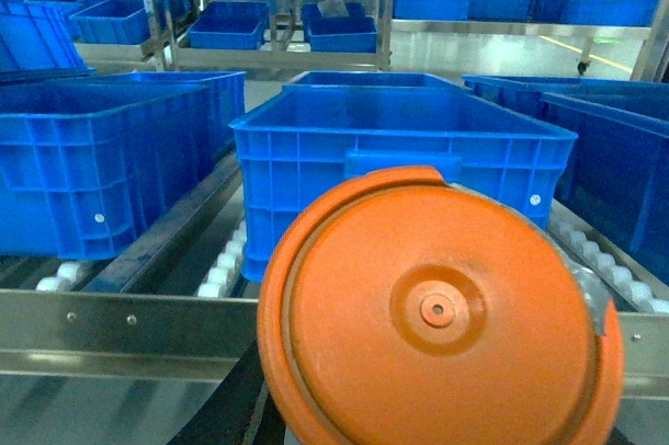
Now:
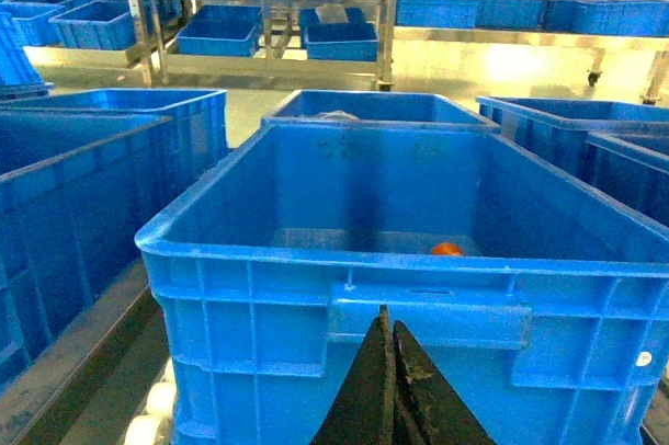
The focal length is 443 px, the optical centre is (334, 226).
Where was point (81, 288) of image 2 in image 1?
[159, 202]
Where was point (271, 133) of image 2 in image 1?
[291, 95]
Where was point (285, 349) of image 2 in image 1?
[317, 194]
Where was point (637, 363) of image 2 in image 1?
[531, 202]
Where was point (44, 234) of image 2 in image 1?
[142, 152]
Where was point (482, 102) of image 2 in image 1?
[466, 79]
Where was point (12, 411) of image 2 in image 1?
[138, 253]
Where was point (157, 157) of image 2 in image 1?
[201, 116]
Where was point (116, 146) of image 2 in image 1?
[177, 101]
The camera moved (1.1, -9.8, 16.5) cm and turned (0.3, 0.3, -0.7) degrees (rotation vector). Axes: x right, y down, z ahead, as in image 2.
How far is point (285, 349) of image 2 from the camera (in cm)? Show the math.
Same point in image 1: (317, 194)
Lens distortion: small
Corrected for the turn = (317, 194) rotated by (-0.3, -0.3, 0.7) degrees = (315, 196)
Parallax in y = 196 - 349 = -153 px
Pixels from centre = 196 - 226 = -30 px
Depth = (focal length · move down - pixels from centre · move ahead) / parallax = (443 · (-9.8) - (-30) · 16.5) / (-153) = (-4341.4 - (-495)) / (-153) = -3846.4 / (-153) = 25.1 cm
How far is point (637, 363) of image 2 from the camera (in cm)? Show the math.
Same point in image 1: (531, 202)
Lens distortion: small
Corrected for the turn = (531, 202) rotated by (-0.3, -0.3, 0.7) degrees = (528, 207)
Parallax in y = 207 - 363 = -156 px
Pixels from centre = 207 - 226 = -19 px
Depth = (focal length · move down - pixels from centre · move ahead) / parallax = (443 · (-9.8) - (-19) · 16.5) / (-156) = (-4341.4 - (-313.5)) / (-156) = -4027.9 / (-156) = 25.8 cm
